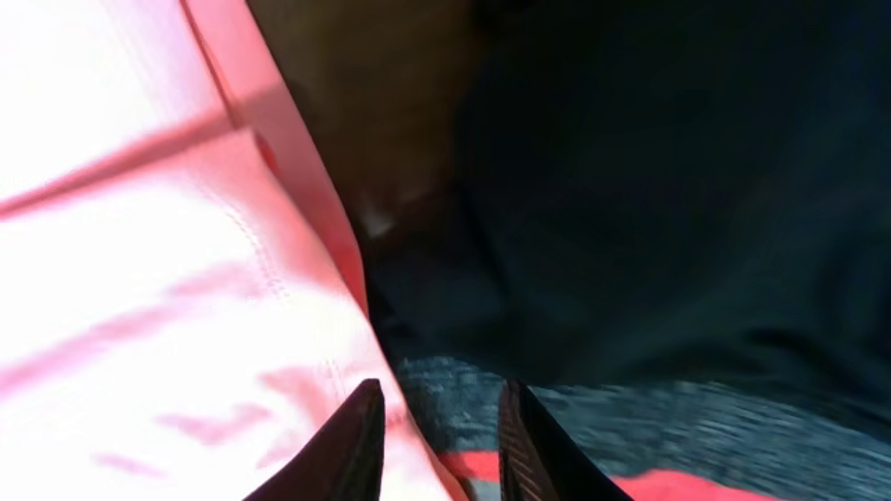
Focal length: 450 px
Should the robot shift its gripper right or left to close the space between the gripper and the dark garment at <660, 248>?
Right.
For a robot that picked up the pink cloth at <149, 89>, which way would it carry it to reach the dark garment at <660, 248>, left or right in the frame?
Right.
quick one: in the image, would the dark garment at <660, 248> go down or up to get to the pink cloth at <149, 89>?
Up.
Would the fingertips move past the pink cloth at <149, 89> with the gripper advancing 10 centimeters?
Yep.
